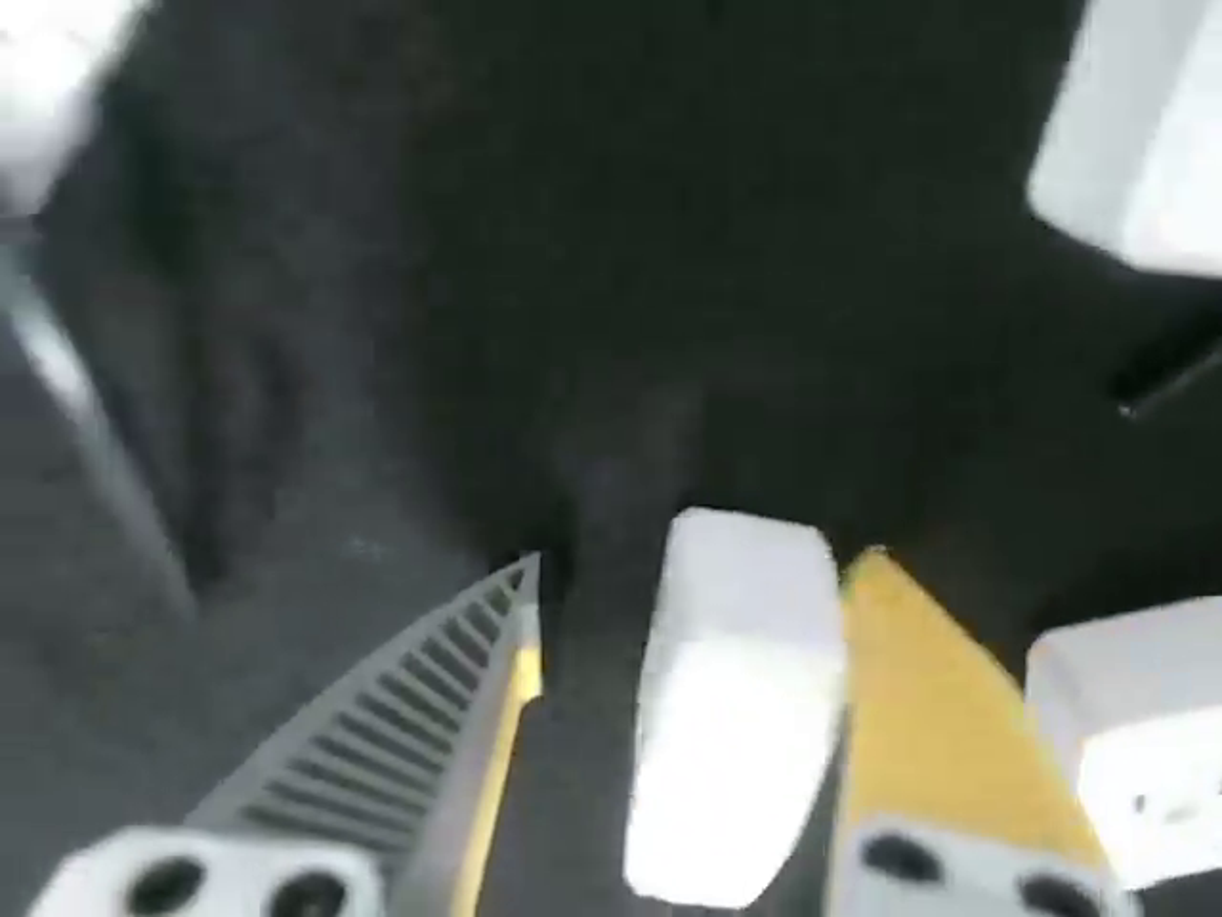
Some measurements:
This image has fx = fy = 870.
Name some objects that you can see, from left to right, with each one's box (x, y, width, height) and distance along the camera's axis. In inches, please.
- thin metal rod: [0, 246, 199, 375]; 3.6 in
- white block: [29, 827, 355, 90]; 2.7 in
- white block: [624, 510, 222, 397]; 3.8 in
- white block: [1027, 598, 195, 290]; 4.5 in
- white block: [1027, 0, 195, 275]; 3.0 in
- thin metal rod: [1113, 315, 109, 107]; 4.1 in

